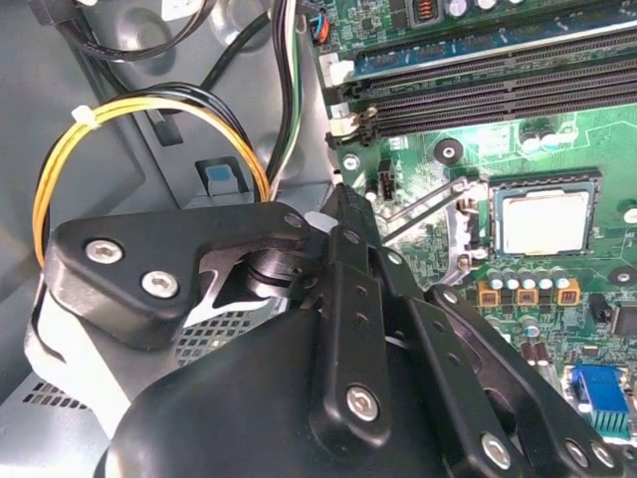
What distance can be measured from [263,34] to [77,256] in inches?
5.47

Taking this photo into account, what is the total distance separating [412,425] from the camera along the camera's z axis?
7.3 cm

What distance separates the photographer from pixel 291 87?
0.167 m

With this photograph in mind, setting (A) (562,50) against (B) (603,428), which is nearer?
(A) (562,50)

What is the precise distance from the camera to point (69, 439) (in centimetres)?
11.4

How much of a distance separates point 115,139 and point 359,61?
13.2 cm

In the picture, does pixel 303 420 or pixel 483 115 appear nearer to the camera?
pixel 303 420

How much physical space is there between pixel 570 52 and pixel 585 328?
149 mm

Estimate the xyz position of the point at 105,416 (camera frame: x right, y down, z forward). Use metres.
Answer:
(-0.038, 0.032, 0.069)

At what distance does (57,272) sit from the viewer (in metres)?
0.068

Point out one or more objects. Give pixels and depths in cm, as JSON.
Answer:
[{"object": "motherboard", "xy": [478, 140], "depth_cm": 16.7}]

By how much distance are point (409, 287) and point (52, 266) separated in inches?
3.51

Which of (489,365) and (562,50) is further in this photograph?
(562,50)

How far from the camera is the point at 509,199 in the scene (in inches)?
6.82

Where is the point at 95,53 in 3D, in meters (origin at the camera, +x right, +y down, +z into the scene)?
(-0.069, -0.056, 0.120)

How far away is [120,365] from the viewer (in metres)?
0.068

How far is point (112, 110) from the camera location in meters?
0.128

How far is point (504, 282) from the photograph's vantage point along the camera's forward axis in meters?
0.204
